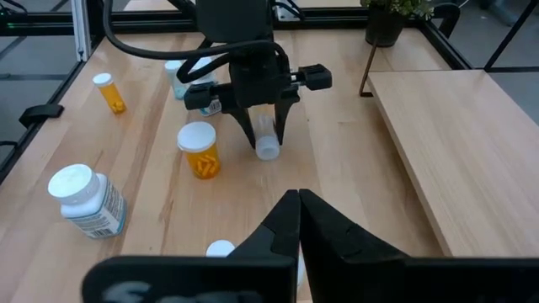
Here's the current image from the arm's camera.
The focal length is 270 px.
(1) Viewing this photo upside down, on which side of the bottle at (x=87, y=194) does the white cap at (x=197, y=135) appear: left or right?
Solution: Left
(2) Which side of the image is free of the bottle at (x=87, y=194), left or right?
Solution: Right
